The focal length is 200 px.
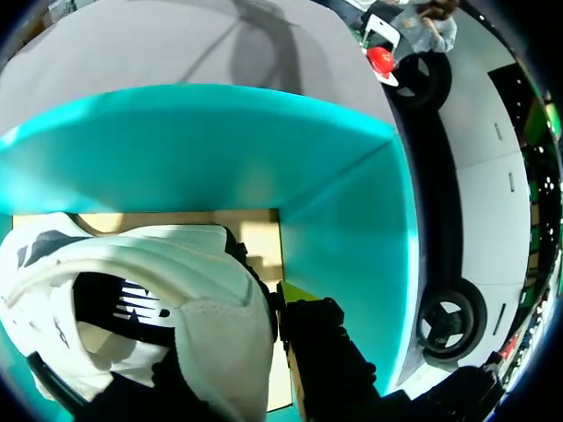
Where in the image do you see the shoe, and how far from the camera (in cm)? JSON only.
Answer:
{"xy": [168, 268], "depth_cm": 7.3}

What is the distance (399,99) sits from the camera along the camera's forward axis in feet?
5.782

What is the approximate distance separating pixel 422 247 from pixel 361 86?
1910 millimetres

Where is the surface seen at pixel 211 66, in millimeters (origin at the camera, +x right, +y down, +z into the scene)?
(-85, -182, 184)

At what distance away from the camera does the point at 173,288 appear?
0.068 meters

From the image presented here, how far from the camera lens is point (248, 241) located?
175mm

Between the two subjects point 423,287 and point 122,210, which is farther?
point 423,287

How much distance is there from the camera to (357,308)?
93 mm

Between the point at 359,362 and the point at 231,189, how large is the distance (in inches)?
4.31

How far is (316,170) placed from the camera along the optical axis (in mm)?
100

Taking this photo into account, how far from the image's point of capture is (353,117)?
0.060 m

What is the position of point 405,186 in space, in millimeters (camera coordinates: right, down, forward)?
(51, -10, 68)

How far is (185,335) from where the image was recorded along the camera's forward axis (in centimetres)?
5.8

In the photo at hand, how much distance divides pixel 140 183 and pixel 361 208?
113mm

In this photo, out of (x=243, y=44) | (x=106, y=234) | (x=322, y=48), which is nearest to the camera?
(x=106, y=234)

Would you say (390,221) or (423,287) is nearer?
(390,221)

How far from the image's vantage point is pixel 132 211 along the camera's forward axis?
0.129 m

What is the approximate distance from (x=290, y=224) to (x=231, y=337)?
0.114 m
